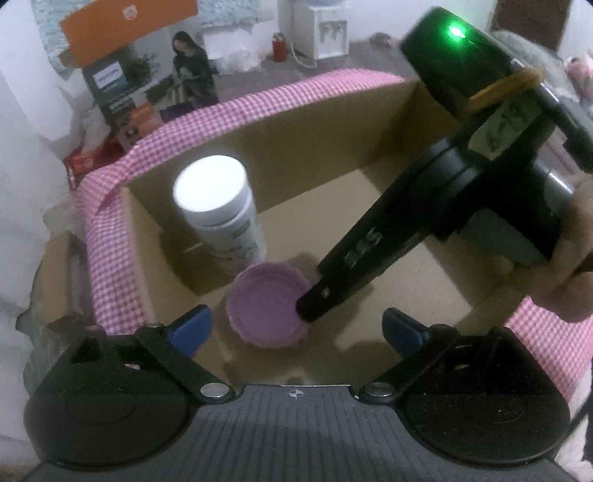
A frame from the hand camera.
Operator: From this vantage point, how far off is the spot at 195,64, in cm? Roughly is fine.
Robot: Around 80 centimetres.
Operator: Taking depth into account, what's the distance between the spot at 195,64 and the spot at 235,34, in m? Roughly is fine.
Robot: Around 0.72 metres.
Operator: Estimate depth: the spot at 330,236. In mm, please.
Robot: Around 273 millimetres.
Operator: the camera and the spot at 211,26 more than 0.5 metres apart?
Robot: Yep.
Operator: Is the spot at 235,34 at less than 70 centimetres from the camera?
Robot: Nope.
